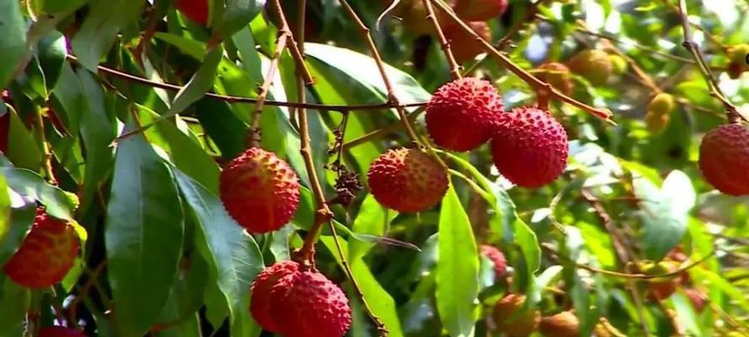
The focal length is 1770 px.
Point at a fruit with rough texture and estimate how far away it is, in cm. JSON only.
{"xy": [260, 190], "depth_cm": 69.0}
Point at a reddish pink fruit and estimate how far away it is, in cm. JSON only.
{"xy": [530, 147], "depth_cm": 72.5}
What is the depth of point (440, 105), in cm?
72.7
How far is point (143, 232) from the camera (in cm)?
72.0
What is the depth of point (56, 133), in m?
0.82
